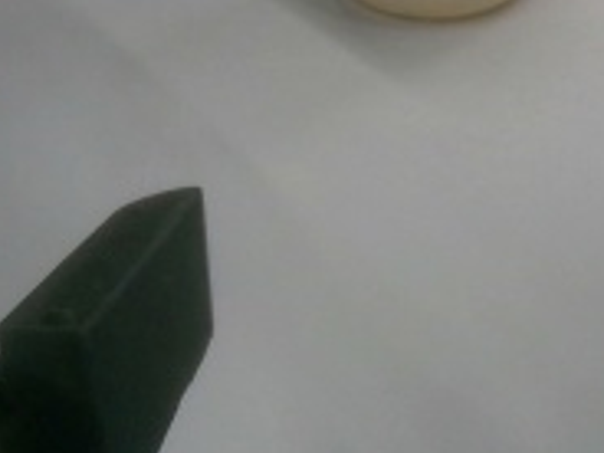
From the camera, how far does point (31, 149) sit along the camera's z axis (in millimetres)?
285

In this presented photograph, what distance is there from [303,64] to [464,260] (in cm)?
12.2

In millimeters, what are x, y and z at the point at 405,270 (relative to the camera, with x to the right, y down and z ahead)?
(34, 14, 228)

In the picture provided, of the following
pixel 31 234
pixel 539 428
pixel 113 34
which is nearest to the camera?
pixel 539 428

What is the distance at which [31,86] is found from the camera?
311 mm

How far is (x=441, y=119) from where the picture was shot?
27.2cm

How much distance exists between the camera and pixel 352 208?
248 mm

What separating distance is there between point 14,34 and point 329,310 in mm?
214

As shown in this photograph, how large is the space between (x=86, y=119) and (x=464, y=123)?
0.150 m

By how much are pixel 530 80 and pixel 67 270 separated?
24.1 cm

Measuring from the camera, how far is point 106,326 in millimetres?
75

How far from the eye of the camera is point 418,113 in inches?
10.88

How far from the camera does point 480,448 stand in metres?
0.189

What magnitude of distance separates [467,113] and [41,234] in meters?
0.162

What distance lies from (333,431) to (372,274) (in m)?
0.053

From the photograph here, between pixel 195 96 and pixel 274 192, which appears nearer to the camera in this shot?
pixel 274 192

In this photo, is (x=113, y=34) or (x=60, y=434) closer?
(x=60, y=434)

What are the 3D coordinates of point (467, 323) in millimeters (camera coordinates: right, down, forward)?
(51, 29, 213)

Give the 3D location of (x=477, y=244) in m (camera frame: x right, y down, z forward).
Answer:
(0.058, 0.006, 0.231)

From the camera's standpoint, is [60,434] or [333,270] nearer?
[60,434]

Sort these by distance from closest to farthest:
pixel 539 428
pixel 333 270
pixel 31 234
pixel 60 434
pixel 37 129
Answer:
1. pixel 60 434
2. pixel 539 428
3. pixel 333 270
4. pixel 31 234
5. pixel 37 129

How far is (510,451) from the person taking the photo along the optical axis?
0.186m

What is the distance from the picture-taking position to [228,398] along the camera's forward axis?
8.16 inches
